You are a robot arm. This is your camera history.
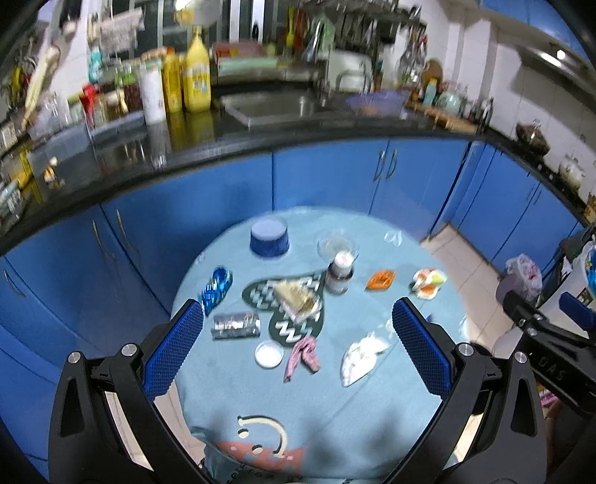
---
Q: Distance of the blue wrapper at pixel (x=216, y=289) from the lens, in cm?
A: 35.4 cm
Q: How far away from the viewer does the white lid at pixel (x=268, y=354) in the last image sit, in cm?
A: 30.1 cm
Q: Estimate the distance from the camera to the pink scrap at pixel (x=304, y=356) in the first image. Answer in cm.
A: 28.8 cm
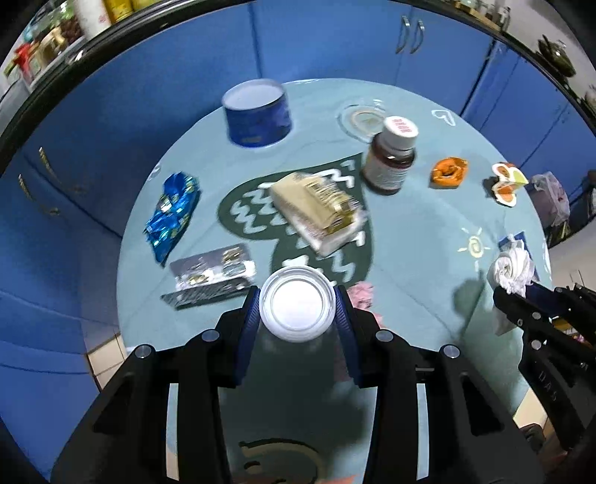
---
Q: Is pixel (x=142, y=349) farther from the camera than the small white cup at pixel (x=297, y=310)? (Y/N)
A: N
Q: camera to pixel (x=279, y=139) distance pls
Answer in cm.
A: 24.2 cm
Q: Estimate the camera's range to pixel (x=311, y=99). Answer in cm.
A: 28.2 cm
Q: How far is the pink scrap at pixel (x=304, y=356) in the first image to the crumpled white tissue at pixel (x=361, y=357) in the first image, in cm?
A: 8.2 cm
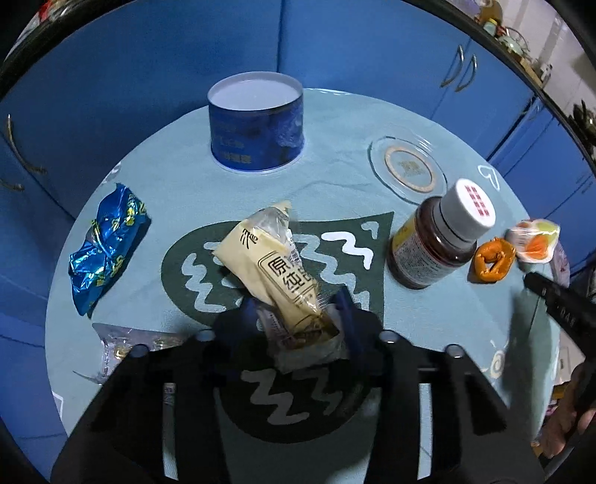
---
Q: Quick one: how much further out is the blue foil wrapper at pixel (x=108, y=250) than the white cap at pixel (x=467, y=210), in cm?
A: 2.6 cm
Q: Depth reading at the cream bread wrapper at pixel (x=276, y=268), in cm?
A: 10.2 cm
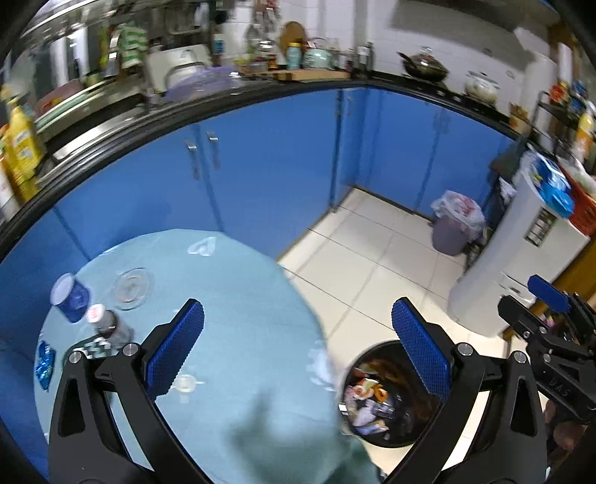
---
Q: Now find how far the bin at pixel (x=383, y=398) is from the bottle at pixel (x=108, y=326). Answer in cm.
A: 63.7 cm
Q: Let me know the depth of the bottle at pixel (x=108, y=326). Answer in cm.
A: 20.0 cm
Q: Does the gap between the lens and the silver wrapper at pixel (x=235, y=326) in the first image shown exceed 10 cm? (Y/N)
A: Y
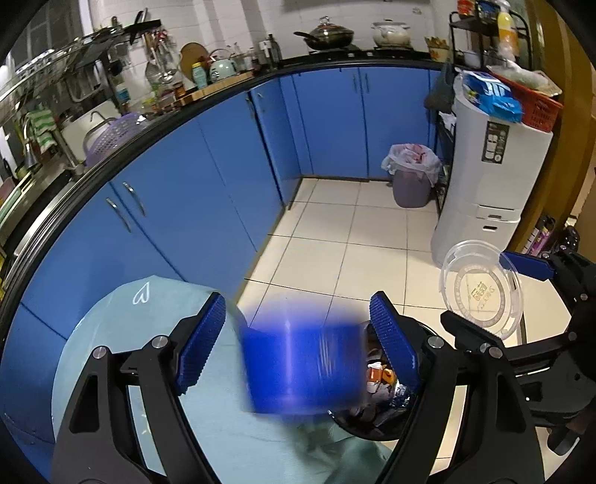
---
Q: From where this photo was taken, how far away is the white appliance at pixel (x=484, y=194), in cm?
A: 56.1 cm
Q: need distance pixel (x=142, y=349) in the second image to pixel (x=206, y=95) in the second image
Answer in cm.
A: 33.5 cm
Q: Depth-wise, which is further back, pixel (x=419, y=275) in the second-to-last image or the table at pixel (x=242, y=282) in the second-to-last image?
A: pixel (x=419, y=275) in the second-to-last image
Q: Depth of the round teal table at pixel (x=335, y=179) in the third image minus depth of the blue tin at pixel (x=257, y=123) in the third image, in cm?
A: 3.9 cm
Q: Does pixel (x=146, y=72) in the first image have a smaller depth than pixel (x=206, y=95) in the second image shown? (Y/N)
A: N
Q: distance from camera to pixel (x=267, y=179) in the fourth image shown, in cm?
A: 77.0 cm
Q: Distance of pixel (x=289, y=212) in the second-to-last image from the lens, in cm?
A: 100.0 cm
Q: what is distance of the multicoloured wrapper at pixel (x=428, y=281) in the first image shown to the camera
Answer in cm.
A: 37.0 cm
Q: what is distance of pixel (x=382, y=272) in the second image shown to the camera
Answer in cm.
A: 18.0 cm
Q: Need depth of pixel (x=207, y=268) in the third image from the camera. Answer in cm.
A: 13.0 cm
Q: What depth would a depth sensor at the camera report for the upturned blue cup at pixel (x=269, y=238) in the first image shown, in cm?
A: 41.0 cm
